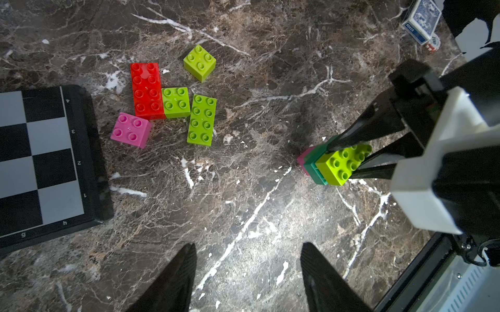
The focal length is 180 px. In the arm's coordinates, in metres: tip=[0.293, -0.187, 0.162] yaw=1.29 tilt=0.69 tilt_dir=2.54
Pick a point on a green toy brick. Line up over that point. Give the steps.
Green toy brick: pixel (339, 164)
Where the gripper would land: (218, 211)
Offset right in the picture ≈ 0.122 m
Offset up in the picture ≈ 0.053 m
Picture right, in the arm's axes = (cos(yaw), sin(yaw)) = (cos(1.29), sin(1.29)) = (0.277, 0.961)
Picture up, in the arm's axes = (-sin(yaw), cos(yaw)) = (-0.961, 0.277)
Move = offset right * picture right + offset up * picture up = 0.122 * (0.277, 0.961) + 0.053 * (-0.961, 0.277) = (-0.017, 0.132) m
New position = tip + move = (0.293, -0.187) + (-0.017, 0.132) = (0.276, -0.055) m
Length of the move = sqrt((-0.017)^2 + 0.132^2) = 0.133 m
Already lined up (within 0.02 m)? 0.133 >= 0.02, so no
